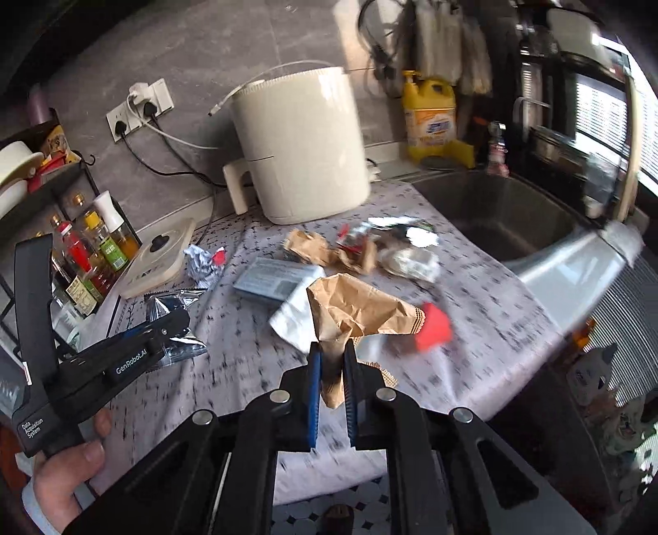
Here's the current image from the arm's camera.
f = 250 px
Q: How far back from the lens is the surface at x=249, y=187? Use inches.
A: 19.0 in.
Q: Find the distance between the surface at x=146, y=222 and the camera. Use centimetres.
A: Approximately 54.5 cm.
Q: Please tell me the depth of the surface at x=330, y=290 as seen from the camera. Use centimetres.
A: Roughly 15.2 cm from the viewpoint.
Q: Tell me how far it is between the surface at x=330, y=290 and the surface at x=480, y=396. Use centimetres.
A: Just about 17.3 cm.
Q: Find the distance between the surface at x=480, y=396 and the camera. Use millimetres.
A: Maybe 183 mm.
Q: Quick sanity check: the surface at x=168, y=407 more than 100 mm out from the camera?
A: Yep
